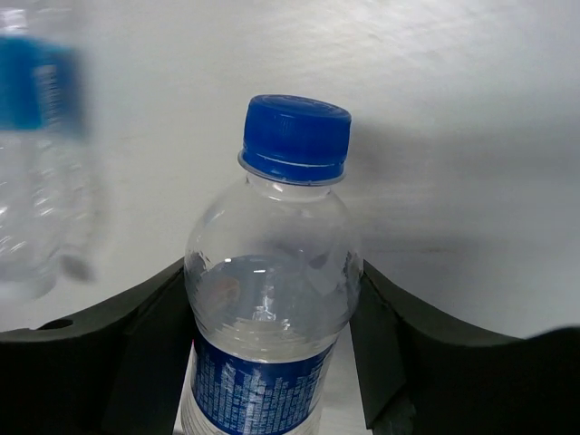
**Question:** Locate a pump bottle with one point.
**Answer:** Can't see any pump bottle.

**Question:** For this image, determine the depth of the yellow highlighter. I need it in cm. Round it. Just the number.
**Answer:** Not visible.

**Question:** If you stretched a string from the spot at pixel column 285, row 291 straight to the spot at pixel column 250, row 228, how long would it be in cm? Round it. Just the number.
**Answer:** 2

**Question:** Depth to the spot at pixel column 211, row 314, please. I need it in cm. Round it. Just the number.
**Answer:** 10

